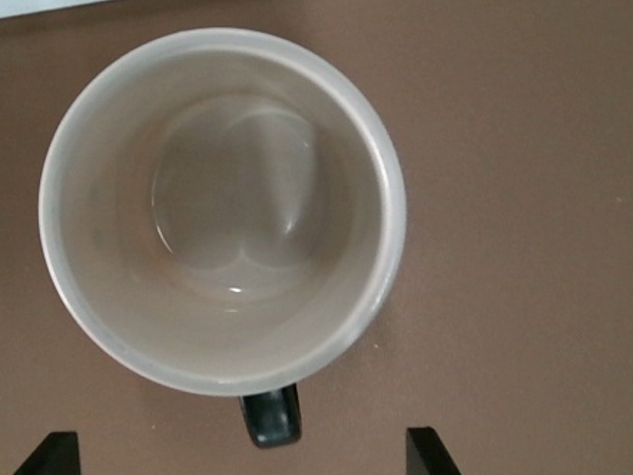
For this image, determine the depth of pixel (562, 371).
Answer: 24.3 centimetres
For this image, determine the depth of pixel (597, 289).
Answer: 24.0 centimetres
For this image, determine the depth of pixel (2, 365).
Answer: 22.5 centimetres
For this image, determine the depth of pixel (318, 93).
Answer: 15.2 centimetres
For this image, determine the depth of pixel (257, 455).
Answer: 23.8 centimetres
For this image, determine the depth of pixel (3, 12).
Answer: 20.7 centimetres
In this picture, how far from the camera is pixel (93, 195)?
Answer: 16.7 centimetres
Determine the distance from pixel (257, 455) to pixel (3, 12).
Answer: 20.9 centimetres
